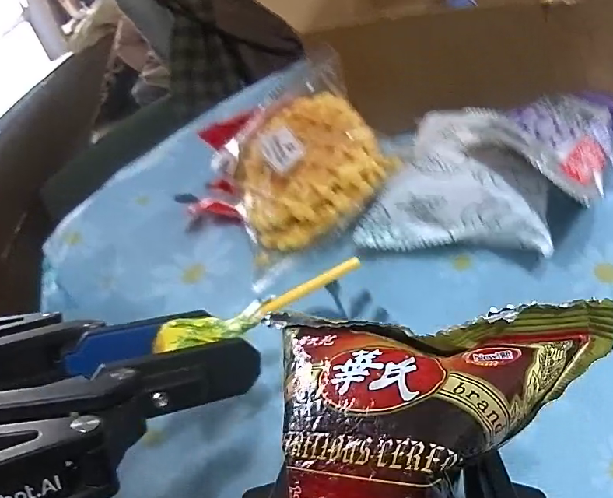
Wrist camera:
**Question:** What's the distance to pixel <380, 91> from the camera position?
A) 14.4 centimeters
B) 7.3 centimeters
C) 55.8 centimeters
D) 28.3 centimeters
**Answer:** D) 28.3 centimeters

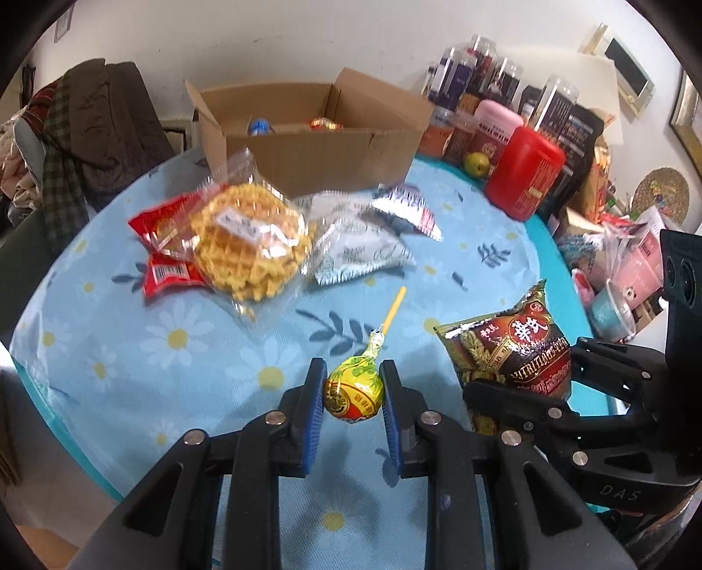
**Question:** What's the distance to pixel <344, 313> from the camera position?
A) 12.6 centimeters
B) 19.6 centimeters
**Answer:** B) 19.6 centimeters

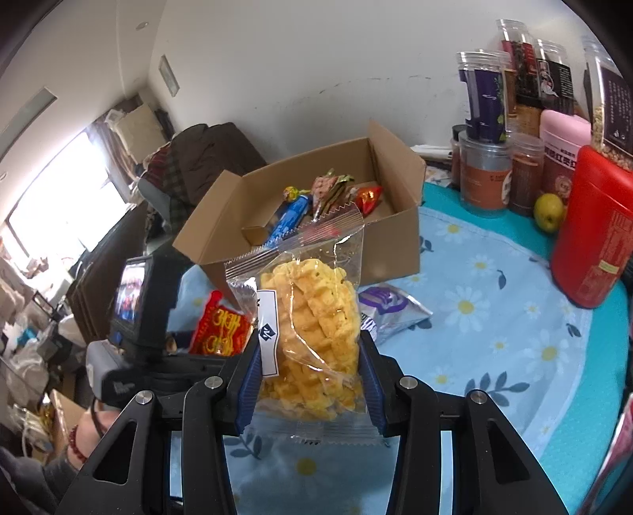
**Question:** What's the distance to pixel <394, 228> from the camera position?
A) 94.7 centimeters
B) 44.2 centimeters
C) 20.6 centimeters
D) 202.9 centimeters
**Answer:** C) 20.6 centimeters

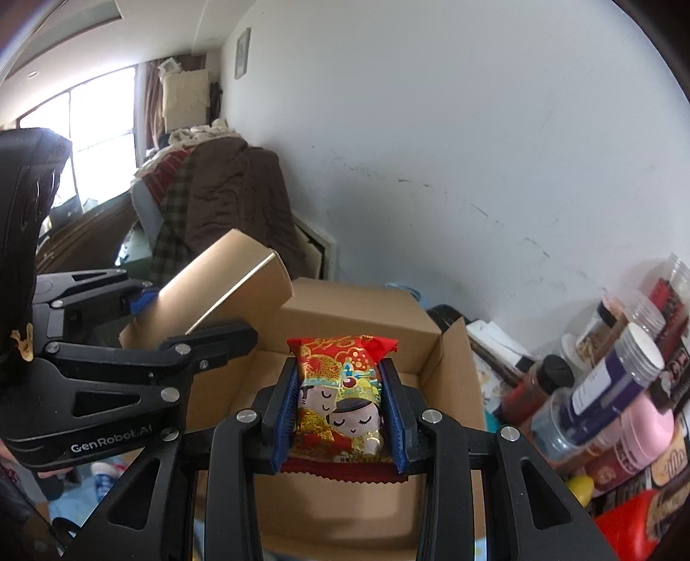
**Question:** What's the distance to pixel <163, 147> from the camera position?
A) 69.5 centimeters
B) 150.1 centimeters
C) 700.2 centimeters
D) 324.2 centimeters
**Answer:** B) 150.1 centimeters

